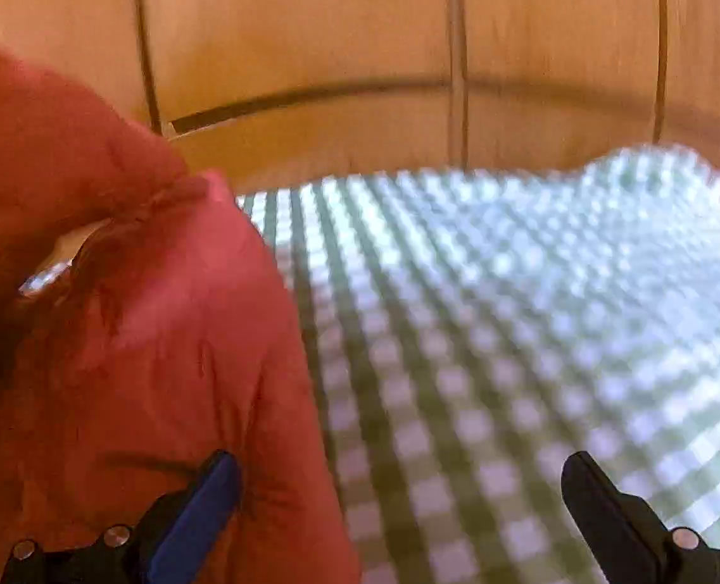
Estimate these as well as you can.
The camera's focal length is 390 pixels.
By my estimate, pixel (269, 150) is 463 mm from the camera.
Pixel (293, 100) and pixel (577, 143) differ in depth, and the closer of them is pixel (293, 100).
Pixel (264, 203) appears at a camera distance of 473 mm.
The distance of pixel (224, 155) from pixel (264, 203) is about 83 mm.
From the lens, pixel (322, 51) is about 399 mm away.
